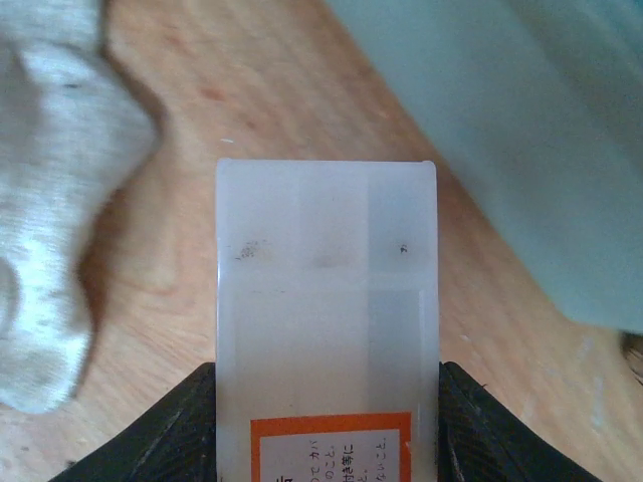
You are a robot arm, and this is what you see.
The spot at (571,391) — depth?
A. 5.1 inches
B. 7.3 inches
B
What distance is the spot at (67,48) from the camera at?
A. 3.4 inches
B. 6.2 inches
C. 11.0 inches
B
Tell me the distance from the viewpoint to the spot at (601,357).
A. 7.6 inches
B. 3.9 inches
A
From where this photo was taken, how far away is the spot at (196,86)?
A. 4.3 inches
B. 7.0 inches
B
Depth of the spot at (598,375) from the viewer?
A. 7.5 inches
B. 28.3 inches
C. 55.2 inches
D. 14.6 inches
A
